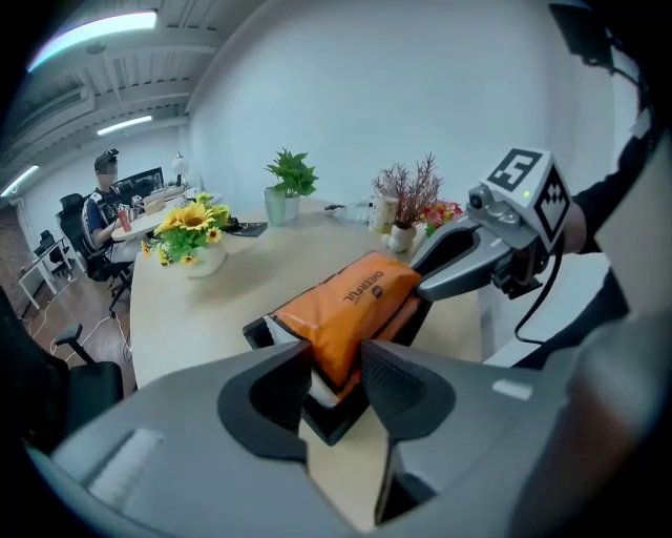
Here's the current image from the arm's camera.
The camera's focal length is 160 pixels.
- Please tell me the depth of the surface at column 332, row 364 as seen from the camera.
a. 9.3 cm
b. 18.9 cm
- a
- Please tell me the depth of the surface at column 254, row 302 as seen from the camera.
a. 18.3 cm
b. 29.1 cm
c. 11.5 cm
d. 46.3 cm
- b
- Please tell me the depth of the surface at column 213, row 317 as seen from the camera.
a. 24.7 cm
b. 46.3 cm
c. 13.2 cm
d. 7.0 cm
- a
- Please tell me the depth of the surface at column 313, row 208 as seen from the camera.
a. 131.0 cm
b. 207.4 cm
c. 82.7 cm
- c
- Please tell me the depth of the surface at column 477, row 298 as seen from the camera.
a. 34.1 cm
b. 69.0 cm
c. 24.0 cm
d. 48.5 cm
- a
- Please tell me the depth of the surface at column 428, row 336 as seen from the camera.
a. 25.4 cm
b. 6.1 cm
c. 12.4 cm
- a
